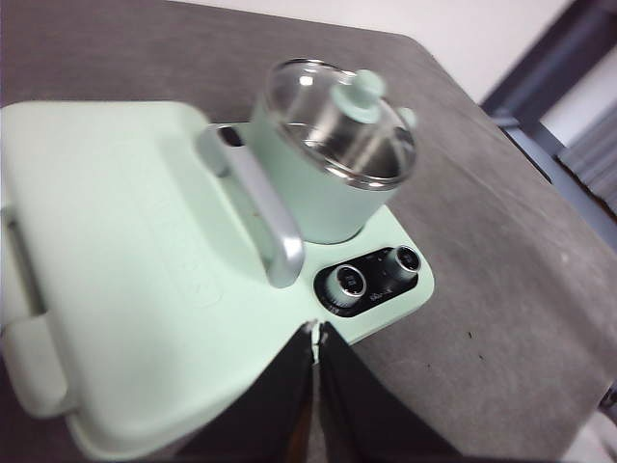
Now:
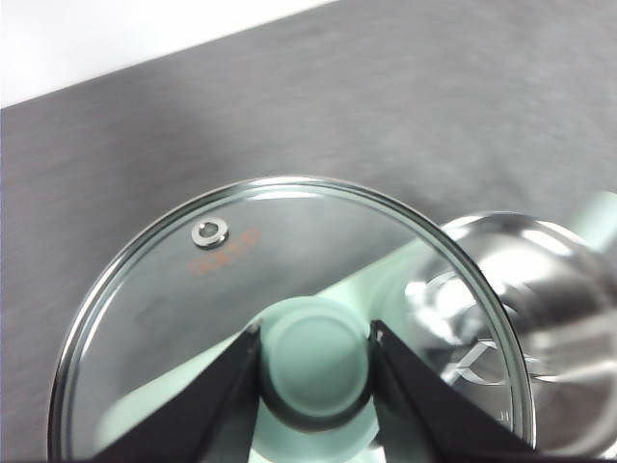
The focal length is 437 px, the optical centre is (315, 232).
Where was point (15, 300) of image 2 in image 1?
out of view
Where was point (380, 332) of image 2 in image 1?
on the gripper
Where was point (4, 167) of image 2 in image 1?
out of view
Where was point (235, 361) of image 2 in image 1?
on the gripper
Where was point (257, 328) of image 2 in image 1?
moved
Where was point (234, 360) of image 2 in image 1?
on the gripper
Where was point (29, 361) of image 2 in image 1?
out of view
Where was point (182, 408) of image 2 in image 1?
on the gripper
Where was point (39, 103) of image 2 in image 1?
out of view
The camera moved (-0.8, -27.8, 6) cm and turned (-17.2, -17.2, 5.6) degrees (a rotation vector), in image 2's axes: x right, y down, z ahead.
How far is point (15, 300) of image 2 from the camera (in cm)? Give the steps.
In image 1: out of view, so can't triangulate
Depth by eye: about 36.7 cm
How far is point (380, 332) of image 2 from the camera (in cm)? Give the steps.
In image 1: it moves with the camera, so can't triangulate
Depth by eye: about 11.0 cm
